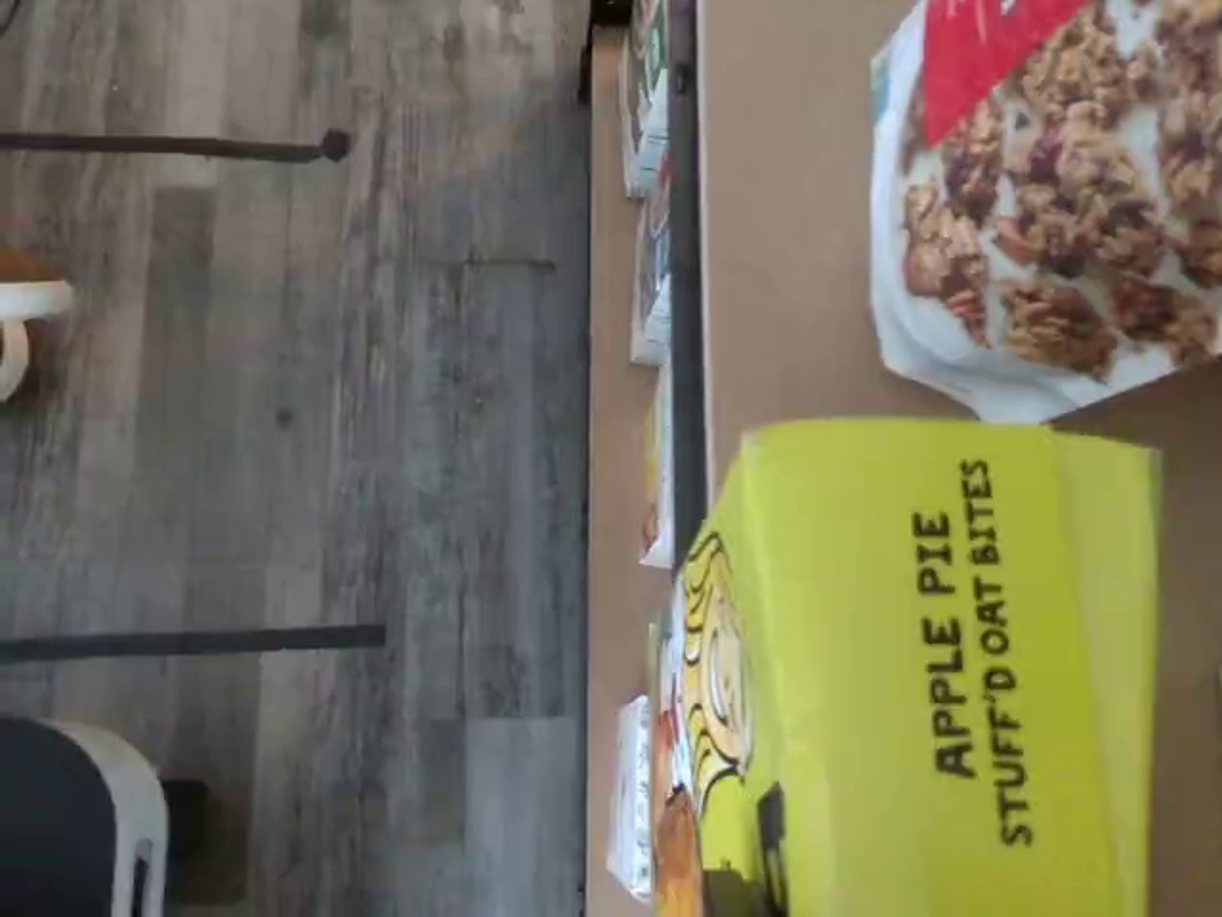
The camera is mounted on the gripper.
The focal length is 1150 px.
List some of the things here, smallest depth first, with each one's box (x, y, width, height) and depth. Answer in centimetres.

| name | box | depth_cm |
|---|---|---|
| granola bag | [871, 0, 351, 422] | 23.8 |
| black and white chair | [0, 718, 170, 199] | 63.1 |
| white food package | [607, 695, 44, 207] | 75.5 |
| white food package | [640, 363, 34, 206] | 85.0 |
| white food package | [621, 0, 47, 197] | 90.8 |
| white food package | [630, 157, 40, 210] | 93.2 |

